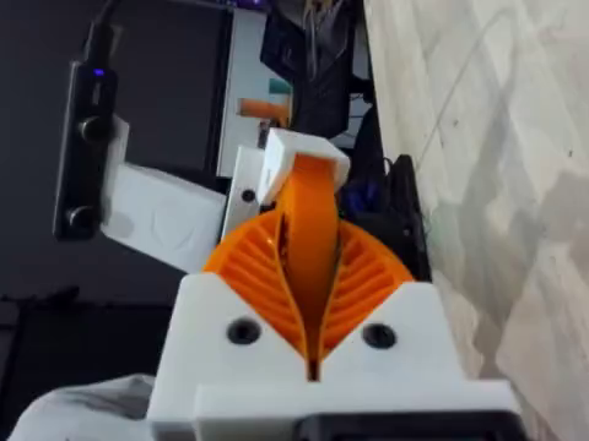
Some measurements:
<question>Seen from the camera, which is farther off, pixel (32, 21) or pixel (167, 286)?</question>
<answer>pixel (32, 21)</answer>
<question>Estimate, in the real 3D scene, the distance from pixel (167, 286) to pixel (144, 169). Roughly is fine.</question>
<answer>197 cm</answer>
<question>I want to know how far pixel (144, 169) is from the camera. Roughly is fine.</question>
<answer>33 cm</answer>
